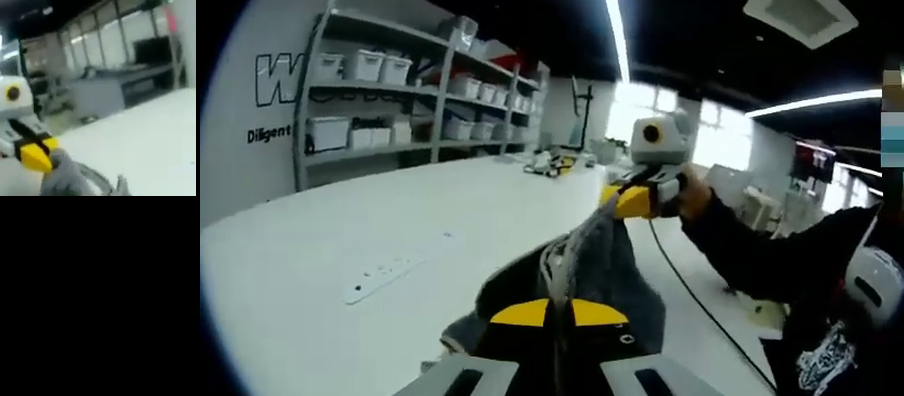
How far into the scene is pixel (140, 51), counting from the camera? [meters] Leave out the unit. 4.12
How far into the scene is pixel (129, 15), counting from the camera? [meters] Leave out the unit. 4.07
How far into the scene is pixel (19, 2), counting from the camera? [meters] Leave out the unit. 0.58
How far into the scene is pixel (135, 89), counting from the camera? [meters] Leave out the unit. 2.37
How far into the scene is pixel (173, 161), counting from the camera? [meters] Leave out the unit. 0.41
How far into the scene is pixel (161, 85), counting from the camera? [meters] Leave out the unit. 2.58
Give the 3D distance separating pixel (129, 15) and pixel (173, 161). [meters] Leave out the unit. 4.17
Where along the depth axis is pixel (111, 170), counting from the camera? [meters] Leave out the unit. 0.43
